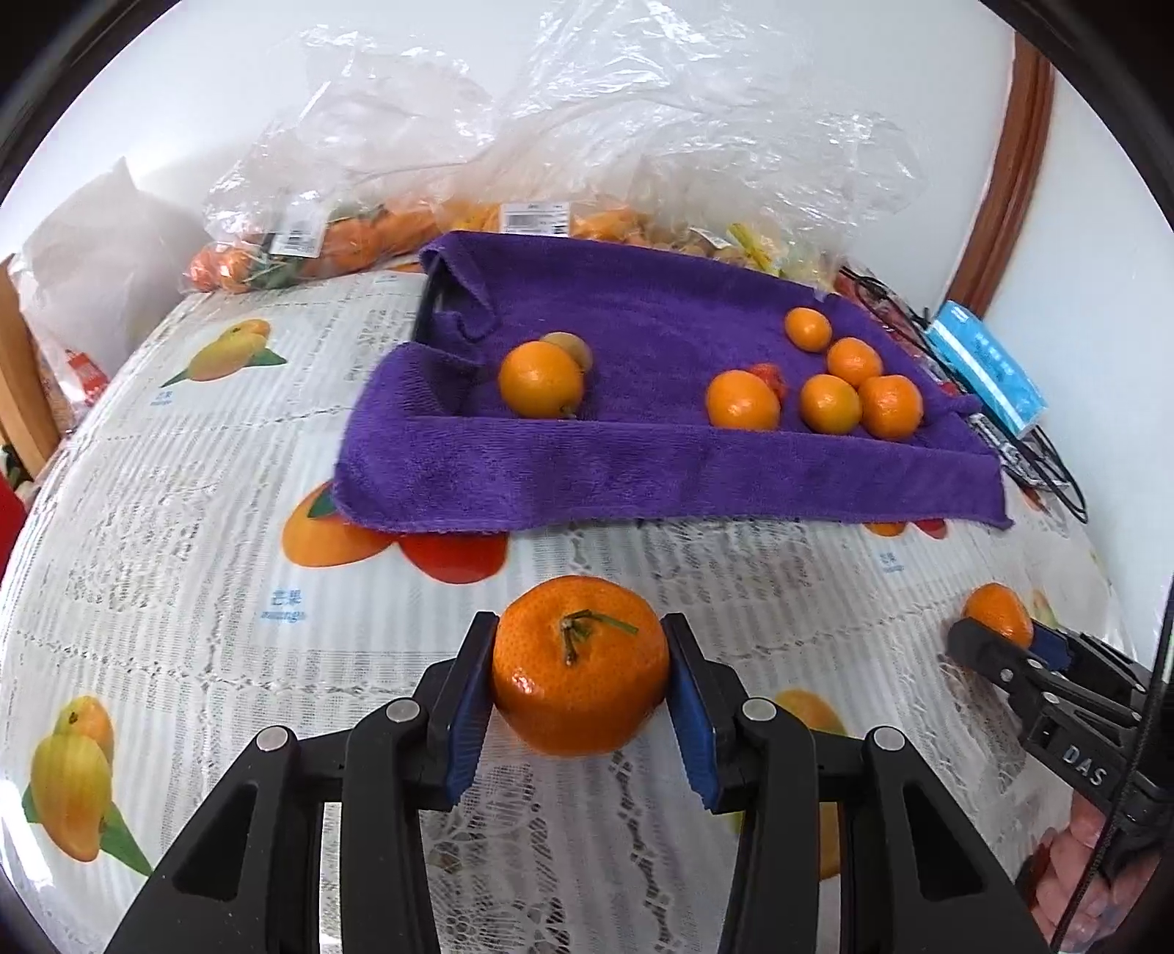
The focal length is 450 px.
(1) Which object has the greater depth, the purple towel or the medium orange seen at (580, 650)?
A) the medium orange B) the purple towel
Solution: B
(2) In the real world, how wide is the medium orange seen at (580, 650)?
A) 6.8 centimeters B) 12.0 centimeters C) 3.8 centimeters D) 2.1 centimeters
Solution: C
